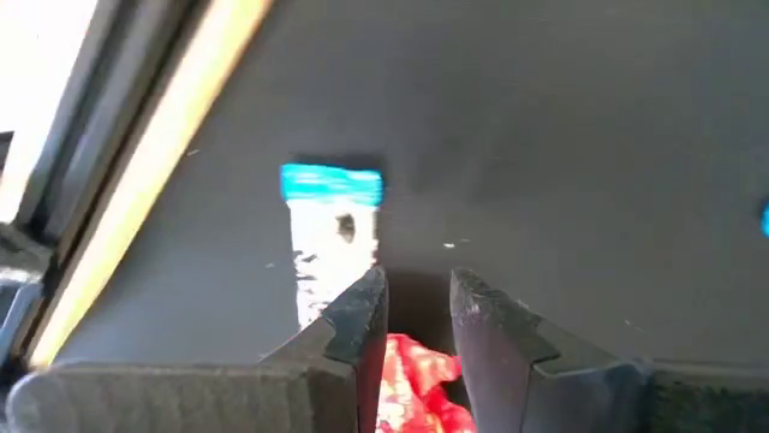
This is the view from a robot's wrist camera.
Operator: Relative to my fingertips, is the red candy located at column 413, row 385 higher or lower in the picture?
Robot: The red candy located at column 413, row 385 is lower in the picture.
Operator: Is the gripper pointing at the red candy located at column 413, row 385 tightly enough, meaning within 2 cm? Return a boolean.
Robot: false
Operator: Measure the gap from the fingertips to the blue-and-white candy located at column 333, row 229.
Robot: Something like 4.3 cm.
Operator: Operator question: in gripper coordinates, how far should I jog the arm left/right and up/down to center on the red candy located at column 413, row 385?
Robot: Move the gripper 0.1 cm to the left and 4.7 cm down.
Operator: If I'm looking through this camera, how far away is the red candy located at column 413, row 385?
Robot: 13.8 cm or so.
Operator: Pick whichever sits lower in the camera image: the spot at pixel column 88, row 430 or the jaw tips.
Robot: The spot at pixel column 88, row 430 is lower in the camera image.
